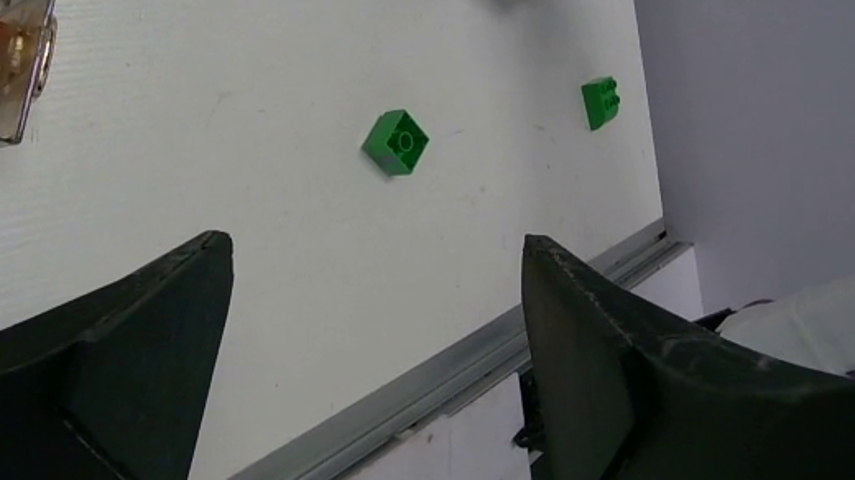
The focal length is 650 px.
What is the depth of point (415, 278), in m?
0.47
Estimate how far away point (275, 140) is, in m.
0.39
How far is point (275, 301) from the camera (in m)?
0.38
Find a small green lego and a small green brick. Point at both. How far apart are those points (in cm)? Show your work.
Small green lego: pixel (600, 91), depth ≈ 63.6 cm
Small green brick: pixel (397, 143), depth ≈ 43.0 cm
Gap in the image plane ≈ 21.1 cm
Depth gap = 63.6 - 43.0 = 20.6 cm
Distance = sqrt(gap in the image plane^2 + depth gap^2) = sqrt(21.1^2 + 20.6^2) = 29.5 cm
